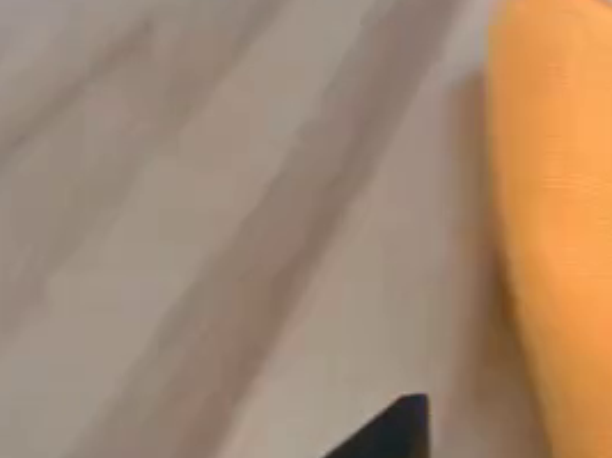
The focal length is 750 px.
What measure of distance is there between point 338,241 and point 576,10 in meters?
0.085

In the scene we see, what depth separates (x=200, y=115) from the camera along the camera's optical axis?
0.196 metres

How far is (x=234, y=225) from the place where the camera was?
178 millimetres

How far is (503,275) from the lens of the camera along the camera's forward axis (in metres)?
0.184

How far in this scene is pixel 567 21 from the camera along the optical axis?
18.3cm

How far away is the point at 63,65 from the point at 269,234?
6.6 cm

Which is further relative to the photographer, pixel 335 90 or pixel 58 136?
pixel 335 90

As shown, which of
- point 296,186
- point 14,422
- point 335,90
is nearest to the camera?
point 14,422

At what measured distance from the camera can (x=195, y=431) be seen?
147 mm

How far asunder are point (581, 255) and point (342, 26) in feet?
0.365

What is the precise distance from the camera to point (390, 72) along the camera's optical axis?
222 mm

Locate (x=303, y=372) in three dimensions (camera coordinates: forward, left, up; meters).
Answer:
(0.158, 0.000, -0.030)

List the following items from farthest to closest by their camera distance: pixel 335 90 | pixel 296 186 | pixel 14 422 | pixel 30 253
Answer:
pixel 335 90 → pixel 296 186 → pixel 30 253 → pixel 14 422

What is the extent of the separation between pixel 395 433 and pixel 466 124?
0.473 feet

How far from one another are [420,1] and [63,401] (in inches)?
6.56

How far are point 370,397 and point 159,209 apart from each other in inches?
2.49

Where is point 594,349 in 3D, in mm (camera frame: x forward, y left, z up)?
(140, -57, -24)

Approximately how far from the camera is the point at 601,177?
162 mm

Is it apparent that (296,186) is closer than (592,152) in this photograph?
No

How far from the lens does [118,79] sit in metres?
0.198

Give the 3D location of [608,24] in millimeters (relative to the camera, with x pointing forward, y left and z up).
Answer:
(185, -77, 53)

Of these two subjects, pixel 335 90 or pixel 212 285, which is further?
pixel 335 90

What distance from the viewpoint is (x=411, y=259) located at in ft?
0.597
